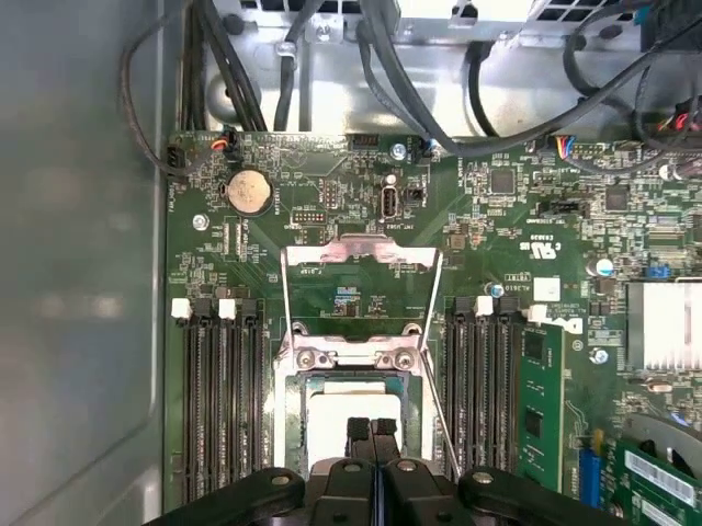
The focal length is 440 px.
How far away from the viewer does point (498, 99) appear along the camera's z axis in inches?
8.94

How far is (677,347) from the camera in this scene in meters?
0.204

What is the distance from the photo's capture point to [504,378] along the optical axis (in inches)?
8.17

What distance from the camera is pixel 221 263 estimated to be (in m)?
0.208

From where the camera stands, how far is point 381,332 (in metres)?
0.210

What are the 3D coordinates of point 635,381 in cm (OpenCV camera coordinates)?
(14.2, 5.6, 21.2)

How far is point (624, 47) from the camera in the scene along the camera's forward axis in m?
0.232

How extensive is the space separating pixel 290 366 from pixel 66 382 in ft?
0.308

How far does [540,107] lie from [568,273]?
0.089 metres

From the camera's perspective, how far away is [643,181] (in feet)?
0.707

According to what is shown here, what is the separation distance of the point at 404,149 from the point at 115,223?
0.130 metres

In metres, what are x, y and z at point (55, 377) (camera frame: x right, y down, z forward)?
(-0.088, 0.033, 0.129)

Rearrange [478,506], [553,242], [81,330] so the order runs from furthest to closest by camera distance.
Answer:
[553,242] > [81,330] > [478,506]

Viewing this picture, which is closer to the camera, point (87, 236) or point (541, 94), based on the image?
point (87, 236)

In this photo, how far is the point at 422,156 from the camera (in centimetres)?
20.0

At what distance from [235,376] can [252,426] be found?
2.6 cm

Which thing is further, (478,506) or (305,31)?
(305,31)

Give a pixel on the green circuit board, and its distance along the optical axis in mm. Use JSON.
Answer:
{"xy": [505, 219], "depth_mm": 213}
